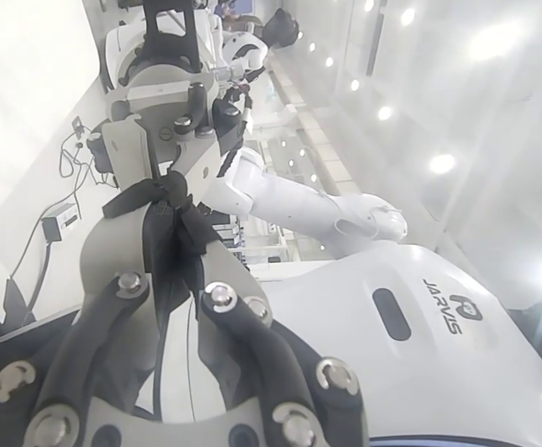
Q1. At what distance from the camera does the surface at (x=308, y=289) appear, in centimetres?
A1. 51.1 cm

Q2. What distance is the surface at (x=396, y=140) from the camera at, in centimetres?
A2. 562.7 cm

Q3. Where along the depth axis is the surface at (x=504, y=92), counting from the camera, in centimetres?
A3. 417.2 cm

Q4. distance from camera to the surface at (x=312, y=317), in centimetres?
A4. 47.1 cm

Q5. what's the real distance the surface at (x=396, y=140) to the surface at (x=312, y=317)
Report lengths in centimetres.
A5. 562.3 cm

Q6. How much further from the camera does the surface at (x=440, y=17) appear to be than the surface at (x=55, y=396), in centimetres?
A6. 462.7 cm

